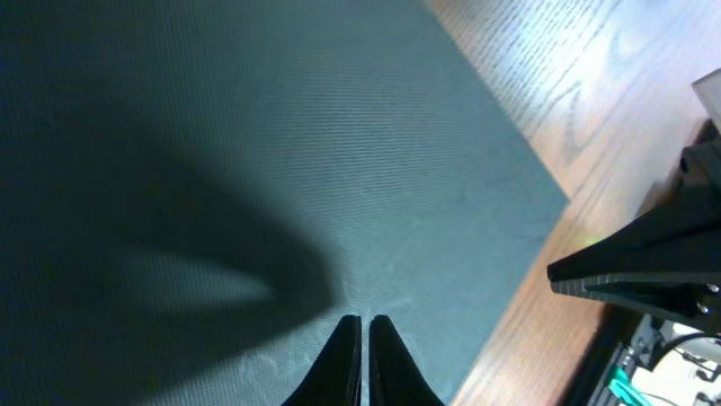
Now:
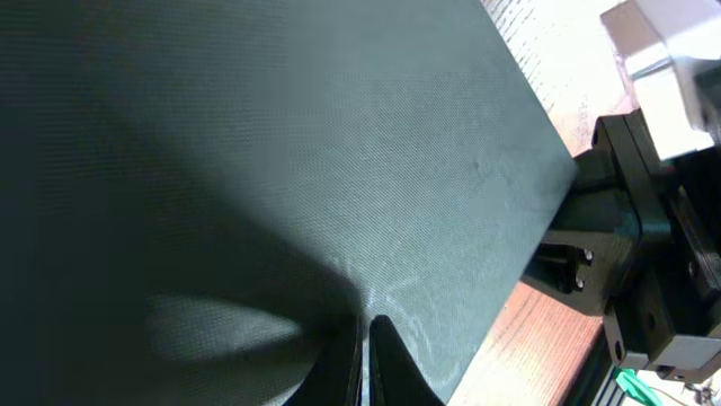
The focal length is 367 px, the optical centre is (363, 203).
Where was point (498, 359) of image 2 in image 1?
[492, 365]
